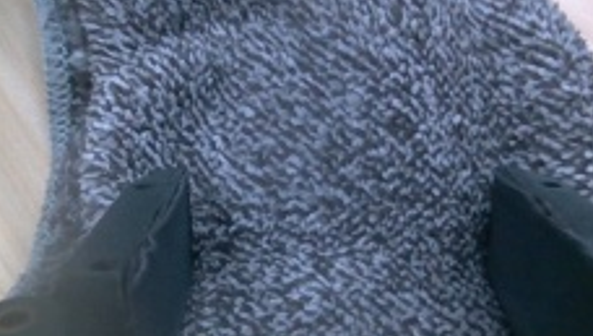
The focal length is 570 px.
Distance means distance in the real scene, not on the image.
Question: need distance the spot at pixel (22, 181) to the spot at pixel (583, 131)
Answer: 115 mm

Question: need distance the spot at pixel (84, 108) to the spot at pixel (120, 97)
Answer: 9 mm

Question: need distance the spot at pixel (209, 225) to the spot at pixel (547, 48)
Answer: 67 mm

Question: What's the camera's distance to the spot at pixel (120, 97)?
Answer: 99 mm

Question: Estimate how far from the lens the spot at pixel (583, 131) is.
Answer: 96 mm

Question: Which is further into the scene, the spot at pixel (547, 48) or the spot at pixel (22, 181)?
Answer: the spot at pixel (22, 181)

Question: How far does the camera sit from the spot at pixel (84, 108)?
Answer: 102 mm

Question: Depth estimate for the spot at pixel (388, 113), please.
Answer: 98 mm

